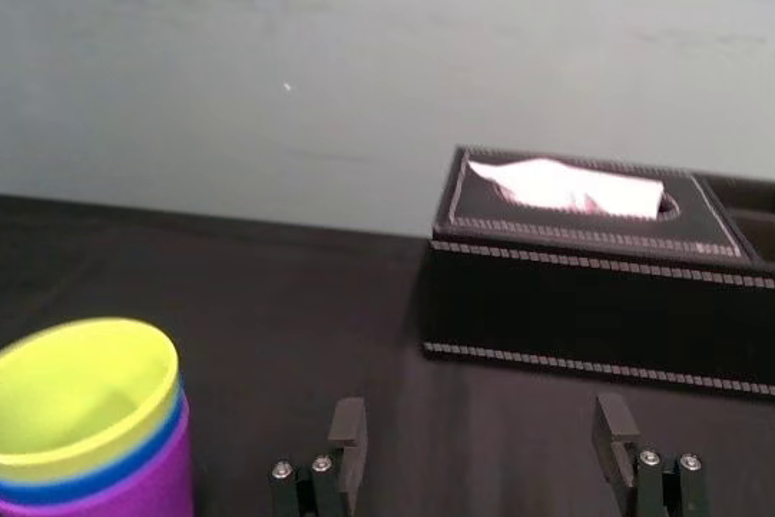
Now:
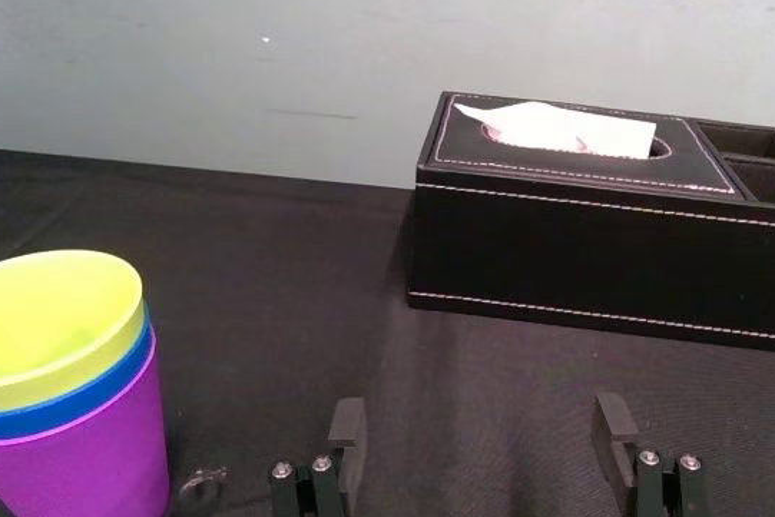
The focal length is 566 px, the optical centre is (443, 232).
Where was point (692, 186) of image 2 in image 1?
[699, 247]
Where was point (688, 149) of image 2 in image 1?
[695, 207]
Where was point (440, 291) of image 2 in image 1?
[454, 343]
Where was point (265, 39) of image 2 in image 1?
[287, 86]
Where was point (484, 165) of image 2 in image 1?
[498, 228]
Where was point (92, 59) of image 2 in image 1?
[121, 104]
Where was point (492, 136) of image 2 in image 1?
[504, 196]
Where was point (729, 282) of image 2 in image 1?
[737, 340]
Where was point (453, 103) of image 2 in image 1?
[467, 161]
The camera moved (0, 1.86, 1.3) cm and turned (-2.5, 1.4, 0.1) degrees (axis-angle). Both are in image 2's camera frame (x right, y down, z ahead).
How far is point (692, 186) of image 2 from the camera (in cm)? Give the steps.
Same point in image 1: (699, 247)
Lens distortion: small
With the camera's turn undone = (699, 247) rotated by (2.5, -1.4, -0.1) degrees = (682, 222)
Disparity in y = 222 − 186 = 36 px
Pixels from centre = 222 − 232 = -10 px
Depth = (focal length × move down − pixels from centre × move ahead) / disparity = (566 × 1.86 − (-10) × 1.3) / 36 = (1052.76 − (-13)) / 36 = 1065.76 / 36 = 29.6 cm
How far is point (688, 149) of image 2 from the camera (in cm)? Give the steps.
Same point in image 1: (695, 207)
Lens distortion: small
With the camera's turn undone = (695, 207) rotated by (2.5, -1.4, -0.1) degrees = (679, 182)
Disparity in y = 182 − 149 = 33 px
Pixels from centre = 182 − 232 = -50 px
Depth = (focal length × move down − pixels from centre × move ahead) / disparity = (566 × 1.86 − (-50) × 1.3) / 33 = (1052.76 − (-65)) / 33 = 1117.76 / 33 = 33.9 cm
